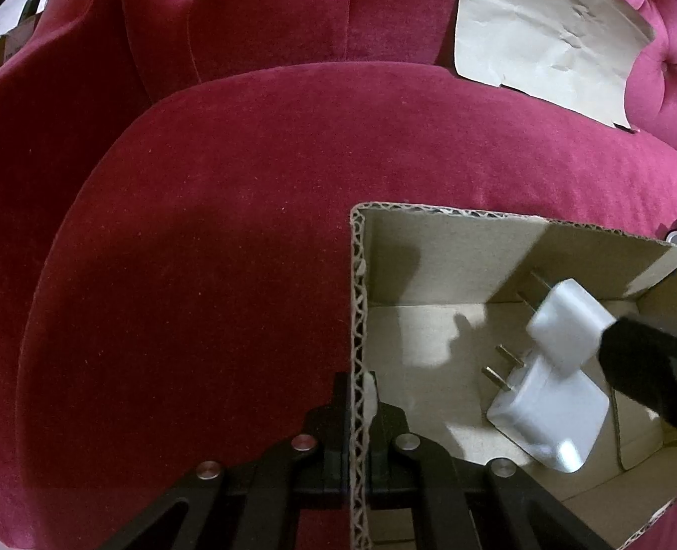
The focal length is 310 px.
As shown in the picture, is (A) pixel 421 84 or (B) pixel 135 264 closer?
(B) pixel 135 264

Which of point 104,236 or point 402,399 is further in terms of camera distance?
point 104,236

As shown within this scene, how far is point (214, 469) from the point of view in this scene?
0.061m

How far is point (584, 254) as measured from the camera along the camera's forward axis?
0.345ft

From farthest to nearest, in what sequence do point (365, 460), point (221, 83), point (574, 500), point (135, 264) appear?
point (221, 83) → point (135, 264) → point (574, 500) → point (365, 460)

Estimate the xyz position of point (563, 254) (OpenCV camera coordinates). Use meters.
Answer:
(0.095, -0.011, 0.106)

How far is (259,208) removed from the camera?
0.181m

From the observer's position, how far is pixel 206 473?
0.194ft

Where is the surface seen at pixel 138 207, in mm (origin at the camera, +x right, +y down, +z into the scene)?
(-150, -54, 193)

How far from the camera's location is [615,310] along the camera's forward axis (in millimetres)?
136

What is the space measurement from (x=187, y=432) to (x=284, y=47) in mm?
390

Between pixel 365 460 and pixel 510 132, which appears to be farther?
pixel 510 132

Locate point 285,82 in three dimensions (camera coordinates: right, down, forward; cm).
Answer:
(-5.5, -19.9, 27.0)

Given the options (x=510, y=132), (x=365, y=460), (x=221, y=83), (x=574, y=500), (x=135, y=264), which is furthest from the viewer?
(x=221, y=83)

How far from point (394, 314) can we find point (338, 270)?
37 millimetres

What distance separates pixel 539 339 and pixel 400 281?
6.4 centimetres

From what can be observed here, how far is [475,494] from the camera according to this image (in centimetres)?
5.6

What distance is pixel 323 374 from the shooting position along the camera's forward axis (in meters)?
0.132

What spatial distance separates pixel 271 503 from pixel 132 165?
288mm

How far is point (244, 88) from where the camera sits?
0.897 ft

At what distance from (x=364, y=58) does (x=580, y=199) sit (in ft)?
0.933

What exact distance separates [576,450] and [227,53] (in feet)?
1.542

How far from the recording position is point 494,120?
0.750 ft
